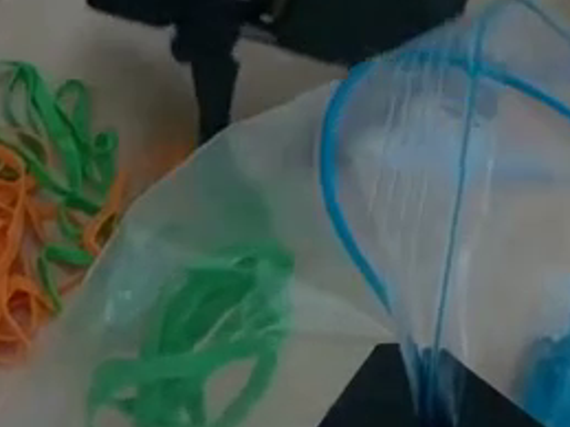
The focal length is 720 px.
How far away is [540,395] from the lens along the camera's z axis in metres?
0.388

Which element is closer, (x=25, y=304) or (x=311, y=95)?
(x=25, y=304)

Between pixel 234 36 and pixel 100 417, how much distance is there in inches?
6.69

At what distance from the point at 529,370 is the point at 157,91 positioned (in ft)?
0.849

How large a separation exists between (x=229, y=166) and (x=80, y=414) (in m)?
0.134

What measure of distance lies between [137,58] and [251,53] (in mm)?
63

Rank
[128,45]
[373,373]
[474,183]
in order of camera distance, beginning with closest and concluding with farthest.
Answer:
1. [373,373]
2. [128,45]
3. [474,183]

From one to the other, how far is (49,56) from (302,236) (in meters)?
0.148

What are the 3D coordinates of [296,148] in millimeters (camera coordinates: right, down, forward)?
(7, -33, 374)

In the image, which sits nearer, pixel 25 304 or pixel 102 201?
pixel 25 304

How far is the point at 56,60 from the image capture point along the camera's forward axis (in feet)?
1.145

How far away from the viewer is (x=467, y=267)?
0.409 meters

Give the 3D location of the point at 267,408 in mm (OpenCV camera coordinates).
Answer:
(-8, 91, 330)

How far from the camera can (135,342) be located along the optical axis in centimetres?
31.5

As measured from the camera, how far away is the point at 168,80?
0.370m

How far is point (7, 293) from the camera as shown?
0.943 ft

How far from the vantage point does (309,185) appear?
365 millimetres

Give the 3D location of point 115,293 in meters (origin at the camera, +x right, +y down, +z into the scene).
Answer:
(-0.074, 0.036, 0.320)

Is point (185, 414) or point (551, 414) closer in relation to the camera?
point (185, 414)

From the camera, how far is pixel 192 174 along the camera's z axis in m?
0.349

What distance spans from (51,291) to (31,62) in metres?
0.112

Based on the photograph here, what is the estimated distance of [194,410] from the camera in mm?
315

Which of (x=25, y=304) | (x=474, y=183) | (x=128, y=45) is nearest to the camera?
(x=25, y=304)
